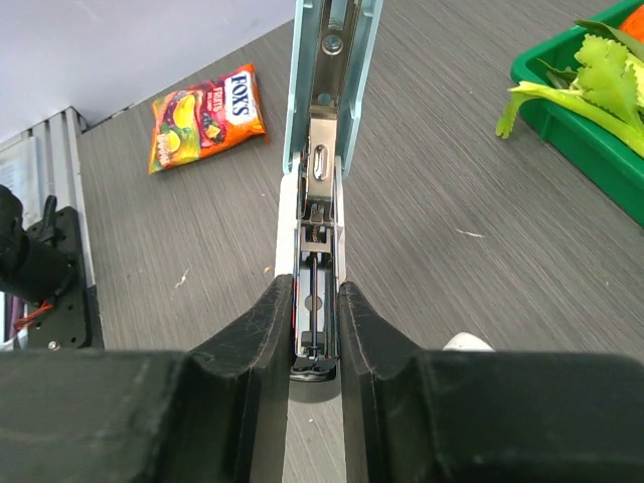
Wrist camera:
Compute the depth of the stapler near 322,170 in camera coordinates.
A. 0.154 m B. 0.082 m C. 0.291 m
A.
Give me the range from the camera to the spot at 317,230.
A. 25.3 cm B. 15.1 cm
B.
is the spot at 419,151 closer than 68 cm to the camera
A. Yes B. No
A.
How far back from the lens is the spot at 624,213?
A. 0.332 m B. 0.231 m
A.
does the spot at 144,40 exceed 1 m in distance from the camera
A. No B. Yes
A.
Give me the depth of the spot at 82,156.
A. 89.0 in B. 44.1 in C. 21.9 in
C.
